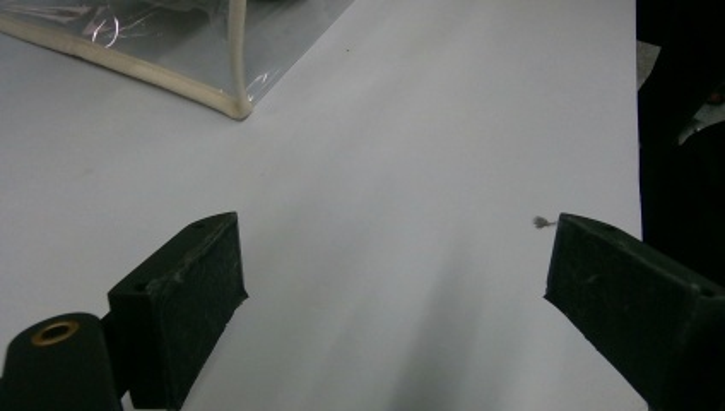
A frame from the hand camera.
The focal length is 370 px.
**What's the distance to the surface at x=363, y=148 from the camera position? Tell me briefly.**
The depth of the surface at x=363, y=148 is 20.1cm.

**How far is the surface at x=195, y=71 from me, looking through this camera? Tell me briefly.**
Looking through the camera, the surface at x=195, y=71 is about 22.2cm away.

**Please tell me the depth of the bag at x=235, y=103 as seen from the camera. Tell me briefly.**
The bag at x=235, y=103 is at a depth of 20.5cm.

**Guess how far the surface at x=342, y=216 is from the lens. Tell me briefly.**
The distance from the camera to the surface at x=342, y=216 is 17.6cm.

